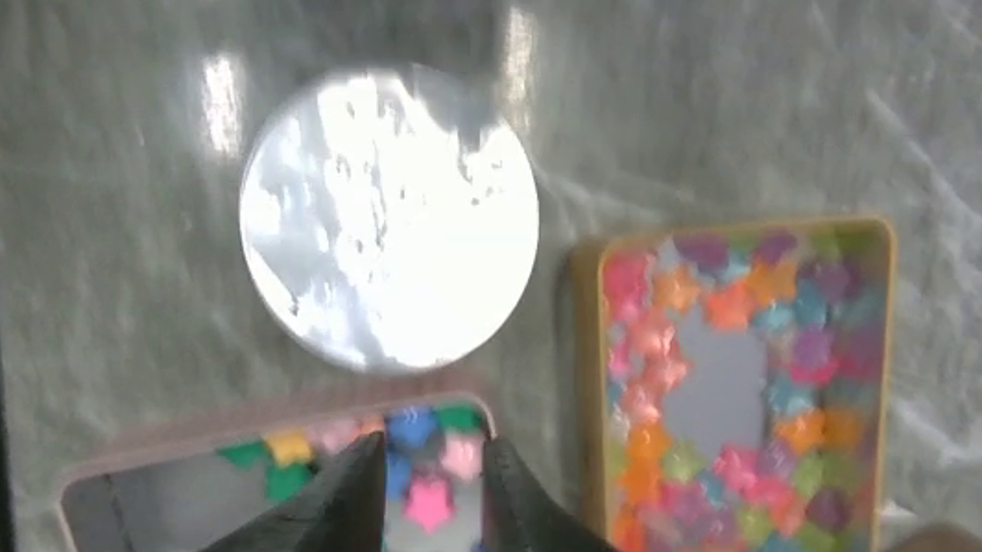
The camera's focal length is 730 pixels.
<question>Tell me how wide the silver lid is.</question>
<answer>83 millimeters</answer>
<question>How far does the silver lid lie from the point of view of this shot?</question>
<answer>202 millimeters</answer>
